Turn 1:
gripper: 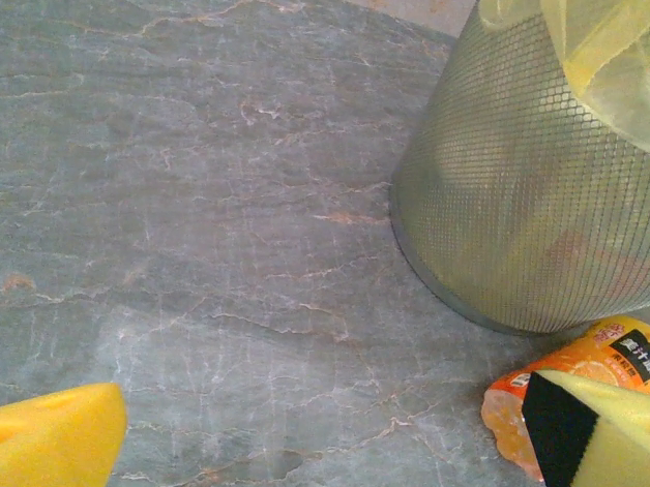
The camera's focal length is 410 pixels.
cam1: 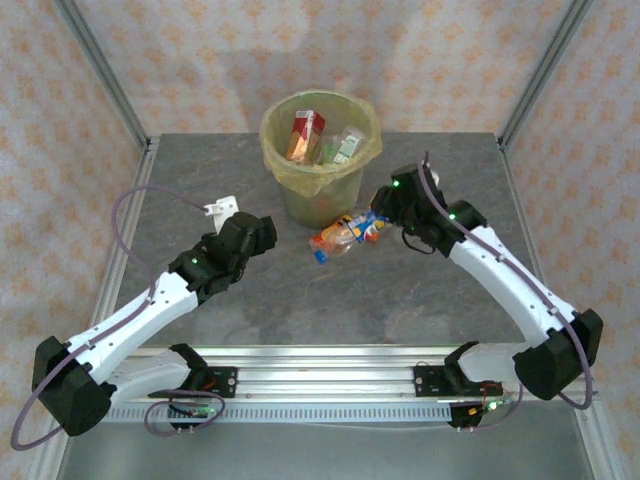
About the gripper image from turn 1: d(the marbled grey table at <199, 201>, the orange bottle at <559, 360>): 0.286 meters
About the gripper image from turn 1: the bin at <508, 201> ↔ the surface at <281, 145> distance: 0.211 meters
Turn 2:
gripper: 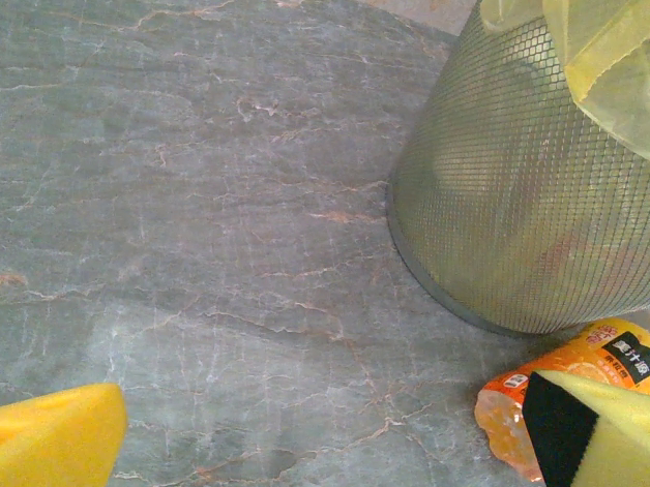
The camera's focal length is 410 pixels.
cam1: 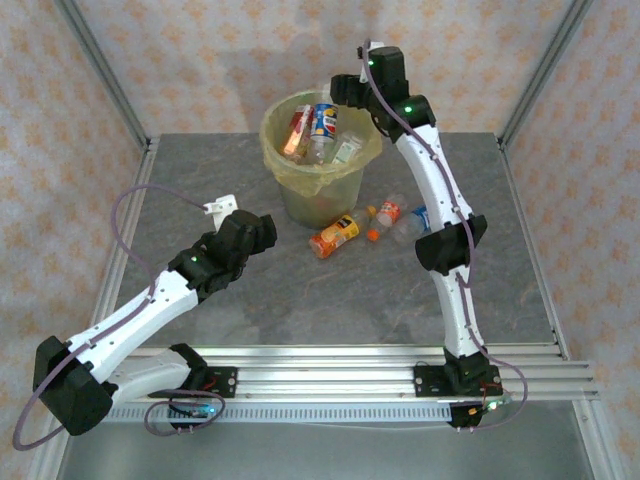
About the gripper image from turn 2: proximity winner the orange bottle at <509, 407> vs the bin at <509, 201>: the bin
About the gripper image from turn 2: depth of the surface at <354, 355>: 0.295 meters
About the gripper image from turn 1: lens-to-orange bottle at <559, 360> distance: 0.273 meters
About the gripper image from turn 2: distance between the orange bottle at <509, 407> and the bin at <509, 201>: 0.132 meters
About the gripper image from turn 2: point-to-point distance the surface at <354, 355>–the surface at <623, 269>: 0.171 meters
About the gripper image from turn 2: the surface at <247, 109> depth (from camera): 0.376 meters
